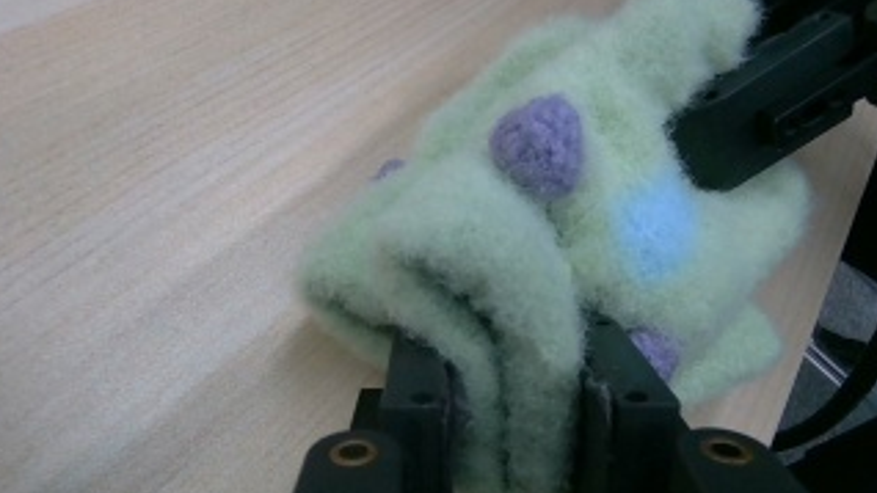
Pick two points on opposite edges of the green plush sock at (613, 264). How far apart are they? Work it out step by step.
Physical size ≈ 7.9 cm
Edge pixels: (470, 86), (717, 392)
Size in pixels = √((717 − 470)² + (392 − 86)²) = 393 px
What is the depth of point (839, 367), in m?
1.179
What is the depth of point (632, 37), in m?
0.097
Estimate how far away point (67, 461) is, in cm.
9.5
